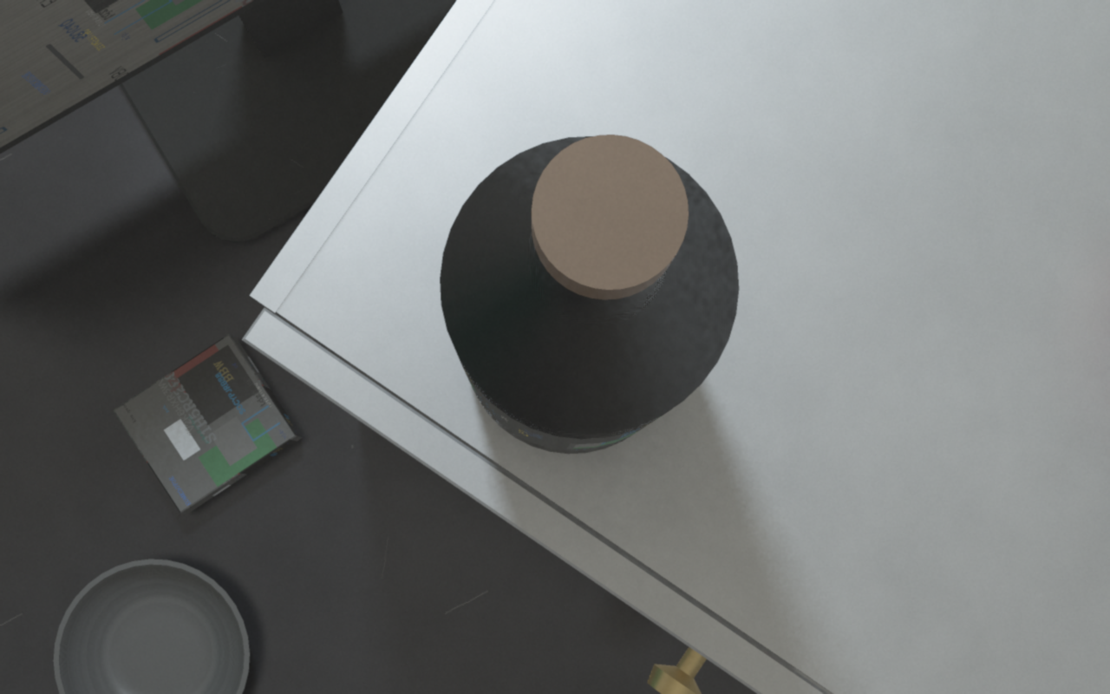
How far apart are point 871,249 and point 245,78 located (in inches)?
21.74

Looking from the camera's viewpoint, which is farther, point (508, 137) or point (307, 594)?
point (307, 594)

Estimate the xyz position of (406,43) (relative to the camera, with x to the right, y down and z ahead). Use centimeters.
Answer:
(-9.0, -18.2, 110.6)

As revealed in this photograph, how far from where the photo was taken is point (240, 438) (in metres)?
1.07

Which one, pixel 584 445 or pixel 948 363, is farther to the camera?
pixel 948 363

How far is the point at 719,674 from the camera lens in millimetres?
1086

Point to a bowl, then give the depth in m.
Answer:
(152,634), 1.079 m

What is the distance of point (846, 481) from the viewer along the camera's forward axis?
648mm

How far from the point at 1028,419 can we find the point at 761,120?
0.467 ft

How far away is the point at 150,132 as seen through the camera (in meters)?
1.10

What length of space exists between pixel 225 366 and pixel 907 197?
525 mm

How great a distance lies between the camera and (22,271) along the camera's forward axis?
1.10 metres

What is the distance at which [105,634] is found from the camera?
3.531 feet

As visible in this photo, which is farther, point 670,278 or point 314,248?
point 314,248

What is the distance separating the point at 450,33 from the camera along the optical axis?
25.96 inches

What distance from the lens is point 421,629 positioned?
108.6 cm

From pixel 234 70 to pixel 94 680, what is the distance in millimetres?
369

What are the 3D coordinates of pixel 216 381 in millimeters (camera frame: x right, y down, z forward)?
(-197, 20, 1069)
